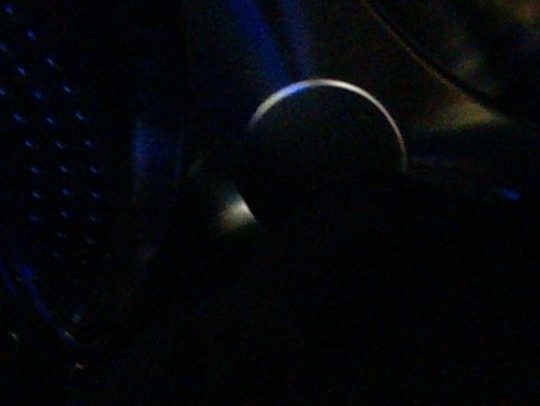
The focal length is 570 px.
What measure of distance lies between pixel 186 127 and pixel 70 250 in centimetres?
12.1

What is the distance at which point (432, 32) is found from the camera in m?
0.395

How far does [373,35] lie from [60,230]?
0.257m

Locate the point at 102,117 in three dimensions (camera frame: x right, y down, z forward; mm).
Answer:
(-112, -57, 393)

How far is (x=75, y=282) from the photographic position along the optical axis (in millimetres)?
412

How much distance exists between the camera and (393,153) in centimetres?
40.9

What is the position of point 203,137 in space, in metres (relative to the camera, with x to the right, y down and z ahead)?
(-0.045, -0.044, 0.395)

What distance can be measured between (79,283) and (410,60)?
0.929 ft

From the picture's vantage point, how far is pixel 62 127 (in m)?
0.396

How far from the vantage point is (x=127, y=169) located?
40.0 centimetres

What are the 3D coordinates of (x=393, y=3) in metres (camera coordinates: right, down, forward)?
(0.084, -0.136, 0.389)

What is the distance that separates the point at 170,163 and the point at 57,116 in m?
0.081

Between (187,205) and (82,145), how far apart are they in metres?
0.082

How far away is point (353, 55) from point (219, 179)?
0.413 feet

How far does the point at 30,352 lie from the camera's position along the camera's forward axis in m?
0.388

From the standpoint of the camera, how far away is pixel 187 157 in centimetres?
39.9

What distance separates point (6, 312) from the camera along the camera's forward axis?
0.391 metres

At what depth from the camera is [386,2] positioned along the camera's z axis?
1.273 feet
